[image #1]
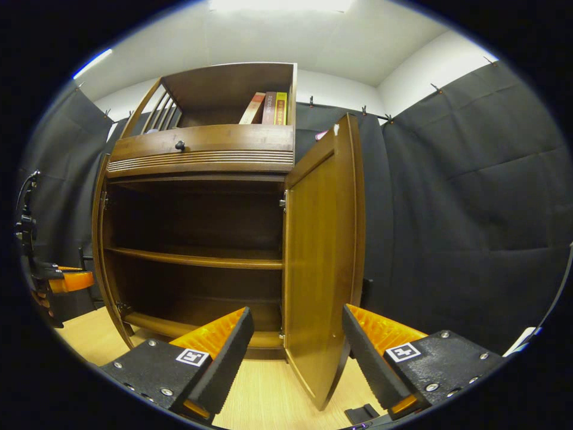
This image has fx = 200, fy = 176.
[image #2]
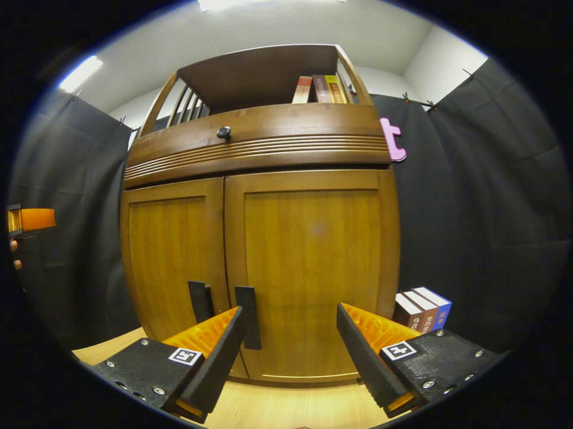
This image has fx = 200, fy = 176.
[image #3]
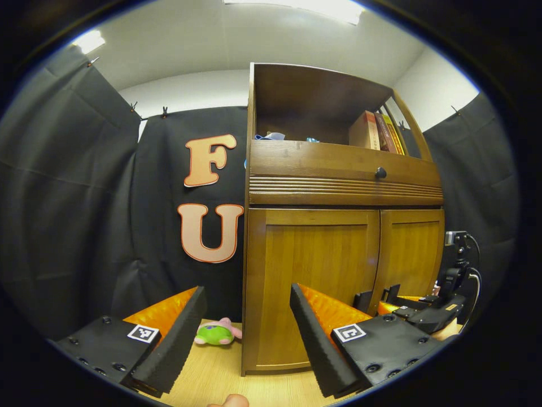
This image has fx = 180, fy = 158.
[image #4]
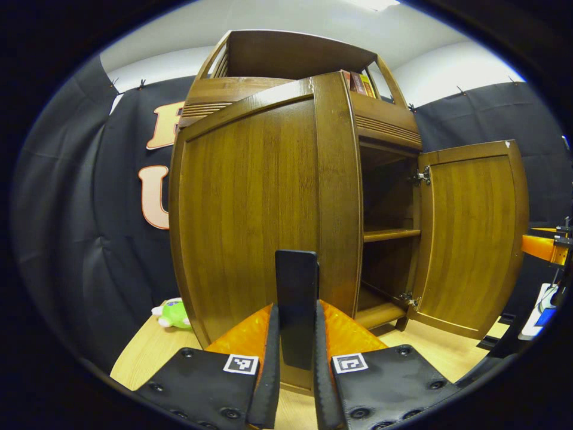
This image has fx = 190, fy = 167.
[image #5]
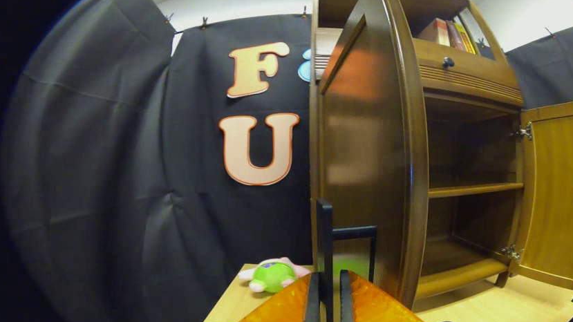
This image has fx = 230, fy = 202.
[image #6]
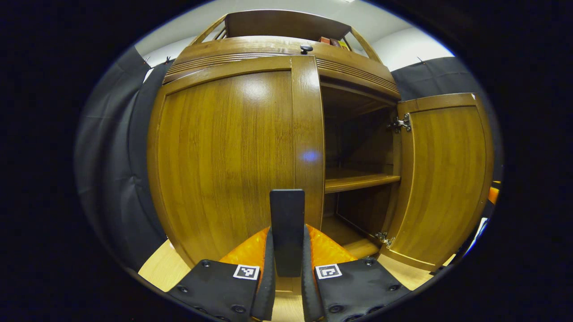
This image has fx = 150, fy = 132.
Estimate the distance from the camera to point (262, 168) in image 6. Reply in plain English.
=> The depth of point (262, 168) in image 6 is 17.6 centimetres.
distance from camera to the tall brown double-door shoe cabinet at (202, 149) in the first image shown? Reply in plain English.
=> The tall brown double-door shoe cabinet at (202, 149) in the first image shown sits 42.3 centimetres from the camera.
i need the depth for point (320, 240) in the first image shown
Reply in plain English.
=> From where the picture was taken, point (320, 240) in the first image shown is about 22.9 centimetres away.
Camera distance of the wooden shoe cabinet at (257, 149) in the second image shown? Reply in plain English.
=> The wooden shoe cabinet at (257, 149) in the second image shown has a depth from the camera of 30.7 centimetres.
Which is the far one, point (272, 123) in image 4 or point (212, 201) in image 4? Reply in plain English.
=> Checking point (272, 123) in image 4 against point (212, 201) in image 4, the farther from the camera turns out to be point (212, 201) in image 4.
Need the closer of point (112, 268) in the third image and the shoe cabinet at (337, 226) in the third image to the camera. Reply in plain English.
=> The nearer to the camera, of point (112, 268) in the third image and the shoe cabinet at (337, 226) in the third image, is the shoe cabinet at (337, 226) in the third image.
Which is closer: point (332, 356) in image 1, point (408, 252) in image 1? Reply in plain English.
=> For point (332, 356) in image 1 versus point (408, 252) in image 1, closer to the camera is point (332, 356) in image 1.
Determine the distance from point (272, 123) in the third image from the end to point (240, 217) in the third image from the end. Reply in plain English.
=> The straight-line distance between point (272, 123) in the third image from the end and point (240, 217) in the third image from the end is 9.6 centimetres.
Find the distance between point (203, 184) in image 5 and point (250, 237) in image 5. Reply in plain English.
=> A straight line from point (203, 184) in image 5 to point (250, 237) in image 5 would be 26.0 centimetres long.
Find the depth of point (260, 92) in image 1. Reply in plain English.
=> Point (260, 92) in image 1 has a depth from the camera of 64.3 centimetres.
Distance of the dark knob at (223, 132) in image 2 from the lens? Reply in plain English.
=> Seen from the camera, the dark knob at (223, 132) in image 2 lies at a depth of 30.0 centimetres.
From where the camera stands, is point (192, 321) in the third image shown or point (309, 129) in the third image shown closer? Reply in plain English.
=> Out of point (192, 321) in the third image shown and point (309, 129) in the third image shown, closest to the camera is point (192, 321) in the third image shown.
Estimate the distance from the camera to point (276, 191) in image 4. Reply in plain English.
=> The distance from the camera to point (276, 191) in image 4 is 14.6 centimetres.
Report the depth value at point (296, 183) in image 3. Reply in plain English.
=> The distance between the lens and point (296, 183) in image 3 is 34.4 centimetres.
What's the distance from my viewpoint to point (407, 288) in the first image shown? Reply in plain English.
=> Point (407, 288) in the first image shown has a depth from the camera of 80.6 centimetres.
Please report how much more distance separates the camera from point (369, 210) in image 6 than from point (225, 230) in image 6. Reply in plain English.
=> The additional distance from the camera to point (369, 210) in image 6, beyond point (225, 230) in image 6, is 22.6 centimetres.
